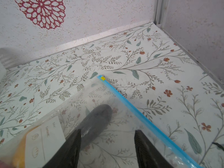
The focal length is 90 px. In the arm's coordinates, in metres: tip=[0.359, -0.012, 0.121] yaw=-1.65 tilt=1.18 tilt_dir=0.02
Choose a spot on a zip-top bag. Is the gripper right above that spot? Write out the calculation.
Zip-top bag: at (98, 93)
Going straight down, the gripper lands at: (121, 149)
Gap right in the image: about -0.053 m
Gap up in the image: about 0.123 m
Image right, in the arm's axes = (cos(yaw), sin(yaw)) = (cos(-1.65), sin(-1.65)) = (-0.079, -0.997)
Image up, in the arm's axes = (-sin(yaw), cos(yaw)) = (0.997, -0.079)
Move = gap right * image right + gap up * image up = -0.053 * (-0.079, -0.997) + 0.123 * (0.997, -0.079) = (0.127, 0.043) m
Goal = tip + move = (0.359, -0.012) + (0.127, 0.043) = (0.486, 0.031) m
Distance to move = sqrt(0.127^2 + 0.043^2) = 0.134 m
Lined up (within 0.02 m)? 0.134 >= 0.02, so no
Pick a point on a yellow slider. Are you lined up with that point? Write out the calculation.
Yellow slider: at (103, 78)
Going straight down, the gripper lands at: (121, 149)
Gap right in the image: about -0.036 m
Gap up in the image: about 0.159 m
Image right, in the arm's axes = (cos(yaw), sin(yaw)) = (cos(-1.65), sin(-1.65)) = (-0.079, -0.997)
Image up, in the arm's axes = (-sin(yaw), cos(yaw)) = (0.997, -0.079)
Move = gap right * image right + gap up * image up = -0.036 * (-0.079, -0.997) + 0.159 * (0.997, -0.079) = (0.161, 0.023) m
Goal = tip + move = (0.359, -0.012) + (0.161, 0.023) = (0.520, 0.011) m
Distance to move = sqrt(0.161^2 + 0.023^2) = 0.163 m
Lined up (within 0.02 m)? 0.163 >= 0.02, so no
